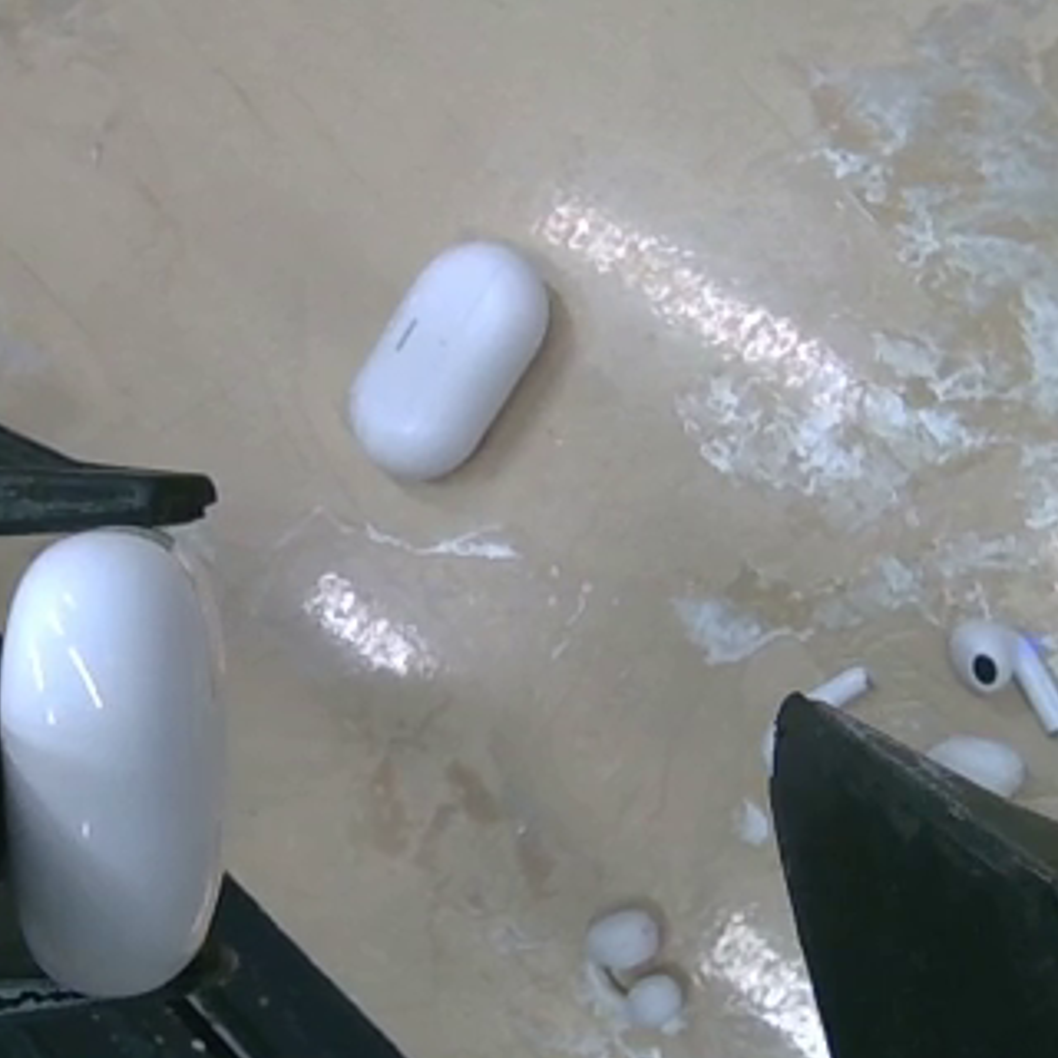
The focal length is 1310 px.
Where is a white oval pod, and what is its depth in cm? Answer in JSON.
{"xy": [107, 702], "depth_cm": 13.6}
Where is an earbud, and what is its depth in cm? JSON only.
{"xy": [990, 659], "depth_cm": 28.0}
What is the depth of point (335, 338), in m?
0.381
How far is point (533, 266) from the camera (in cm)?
35.6
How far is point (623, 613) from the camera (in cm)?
33.3
